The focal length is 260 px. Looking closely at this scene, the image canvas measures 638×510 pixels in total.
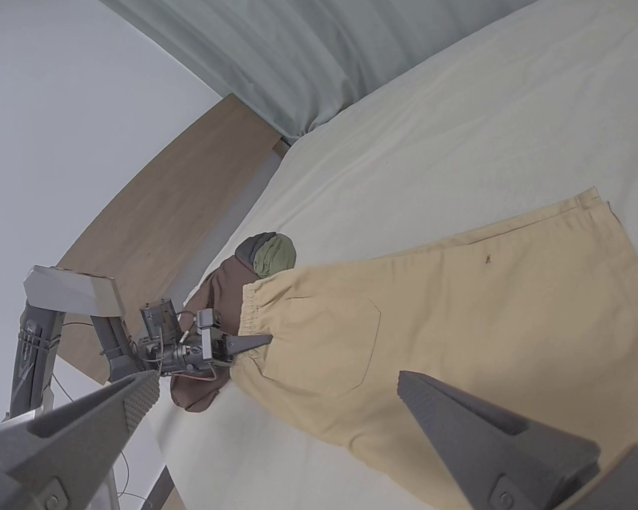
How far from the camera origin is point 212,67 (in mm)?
1120

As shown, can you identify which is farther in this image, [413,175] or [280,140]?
[280,140]

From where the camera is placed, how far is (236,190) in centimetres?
117.9

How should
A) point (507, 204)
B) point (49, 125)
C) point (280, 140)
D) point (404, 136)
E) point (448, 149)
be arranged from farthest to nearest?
point (280, 140) → point (49, 125) → point (404, 136) → point (448, 149) → point (507, 204)

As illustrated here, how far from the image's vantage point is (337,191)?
0.631m

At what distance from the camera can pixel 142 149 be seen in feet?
3.068

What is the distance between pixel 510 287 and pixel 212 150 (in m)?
1.266

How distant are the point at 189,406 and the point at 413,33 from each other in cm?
139.2

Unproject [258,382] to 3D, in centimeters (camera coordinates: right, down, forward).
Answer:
(-7.8, 17.4, 32.5)

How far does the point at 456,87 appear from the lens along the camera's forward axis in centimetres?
54.5

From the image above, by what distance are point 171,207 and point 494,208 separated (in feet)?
3.540

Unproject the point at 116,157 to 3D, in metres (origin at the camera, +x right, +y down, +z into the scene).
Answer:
(-0.856, -0.423, 0.854)

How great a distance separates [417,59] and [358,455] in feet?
4.170

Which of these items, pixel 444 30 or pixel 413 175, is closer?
pixel 413 175

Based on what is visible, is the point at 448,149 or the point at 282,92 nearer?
the point at 448,149

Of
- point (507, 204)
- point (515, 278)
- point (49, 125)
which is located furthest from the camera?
point (49, 125)

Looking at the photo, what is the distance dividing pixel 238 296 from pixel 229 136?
100.1 cm

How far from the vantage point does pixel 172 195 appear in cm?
97.2

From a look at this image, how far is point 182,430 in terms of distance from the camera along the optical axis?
0.413 m

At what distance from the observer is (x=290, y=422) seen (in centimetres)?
26.9

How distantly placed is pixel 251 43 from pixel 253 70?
0.473 ft

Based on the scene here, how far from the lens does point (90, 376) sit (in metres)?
0.647

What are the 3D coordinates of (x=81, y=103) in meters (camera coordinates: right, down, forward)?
(-1.050, -0.698, 0.754)
